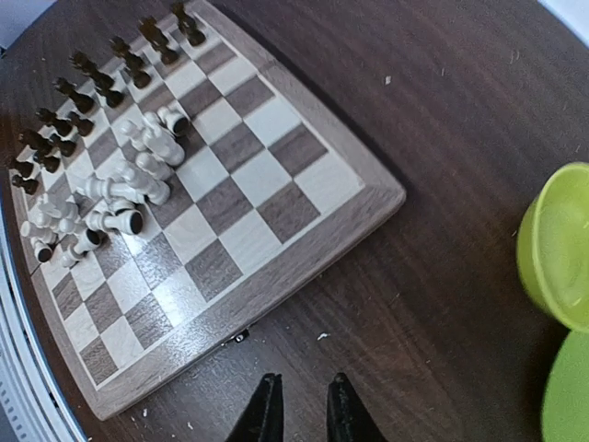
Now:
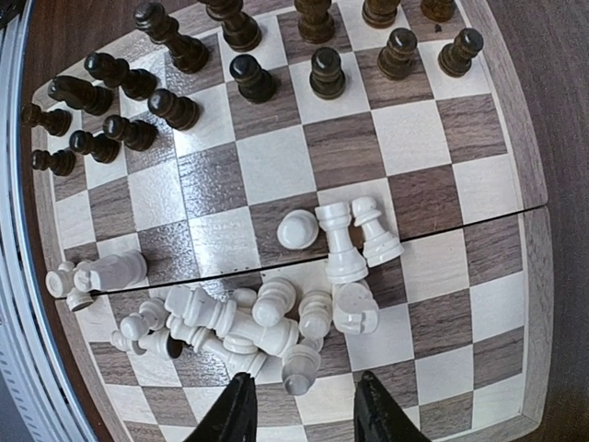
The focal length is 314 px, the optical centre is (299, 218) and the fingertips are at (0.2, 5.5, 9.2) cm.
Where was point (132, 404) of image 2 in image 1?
[81, 327]
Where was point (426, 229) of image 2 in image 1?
[202, 107]
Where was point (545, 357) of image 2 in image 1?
[344, 134]
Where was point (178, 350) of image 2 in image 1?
[94, 238]
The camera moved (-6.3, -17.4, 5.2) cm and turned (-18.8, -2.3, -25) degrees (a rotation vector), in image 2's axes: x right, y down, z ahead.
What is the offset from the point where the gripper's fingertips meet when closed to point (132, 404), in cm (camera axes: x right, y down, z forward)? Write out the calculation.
Match in image 1: (81, 327)
Lens distortion: too large to triangulate
Estimated depth: about 15.2 cm
Right of the camera: about -10.4 cm
Down from the camera: about 11.6 cm
Offset = (right, down, depth) - fingertips = (-10.4, 11.6, 15.2) - (0.2, 5.5, 9.2) = (-10.6, 6.1, 6.0) cm
Between the fingers? no
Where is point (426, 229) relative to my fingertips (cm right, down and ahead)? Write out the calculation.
Match in image 1: (202, 107)
Lens distortion: too large to triangulate
Estimated depth: about 12.8 cm
Right of the camera: about 5.5 cm
Down from the camera: about 0.5 cm
Offset = (right, down, depth) - fingertips = (5.5, 0.5, 12.8) - (0.2, 5.5, 9.2) = (5.3, -5.0, 3.6) cm
Between the fingers? no
